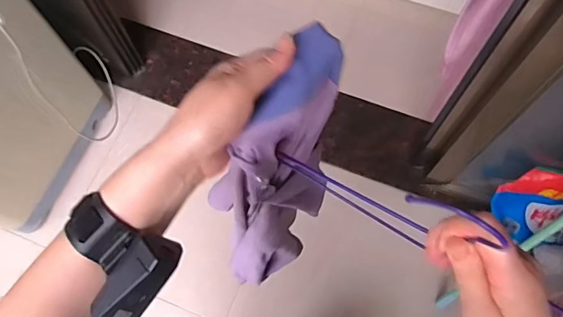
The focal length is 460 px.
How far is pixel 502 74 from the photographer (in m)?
0.89

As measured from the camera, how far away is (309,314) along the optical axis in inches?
52.26

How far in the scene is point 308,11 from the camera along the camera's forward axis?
1.49m

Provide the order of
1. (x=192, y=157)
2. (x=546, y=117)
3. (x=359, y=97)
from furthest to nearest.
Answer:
(x=359, y=97)
(x=546, y=117)
(x=192, y=157)

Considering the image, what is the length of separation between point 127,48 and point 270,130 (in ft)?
4.33

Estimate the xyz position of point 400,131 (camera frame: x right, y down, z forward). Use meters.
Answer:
(0.400, -0.092, 1.539)

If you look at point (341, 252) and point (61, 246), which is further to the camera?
point (341, 252)

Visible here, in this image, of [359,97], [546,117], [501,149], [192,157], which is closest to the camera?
[192,157]

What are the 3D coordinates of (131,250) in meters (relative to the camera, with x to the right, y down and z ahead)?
(-0.100, 0.062, 0.305)

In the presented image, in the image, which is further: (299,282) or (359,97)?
(359,97)

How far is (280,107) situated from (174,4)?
1453mm

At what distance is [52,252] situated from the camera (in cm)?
33.2

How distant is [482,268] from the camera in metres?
0.30

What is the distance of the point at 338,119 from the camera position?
1522mm

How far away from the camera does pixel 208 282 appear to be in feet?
4.01

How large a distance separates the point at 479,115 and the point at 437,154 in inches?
11.52

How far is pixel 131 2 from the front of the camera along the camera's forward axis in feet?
5.42

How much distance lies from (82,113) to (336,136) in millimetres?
843

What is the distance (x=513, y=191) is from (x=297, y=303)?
66.3cm

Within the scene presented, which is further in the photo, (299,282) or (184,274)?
(299,282)

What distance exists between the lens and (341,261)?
133.4 cm

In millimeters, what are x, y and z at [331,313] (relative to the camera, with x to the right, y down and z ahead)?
(146, 450, 1325)

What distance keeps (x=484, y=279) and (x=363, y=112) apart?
4.160 ft
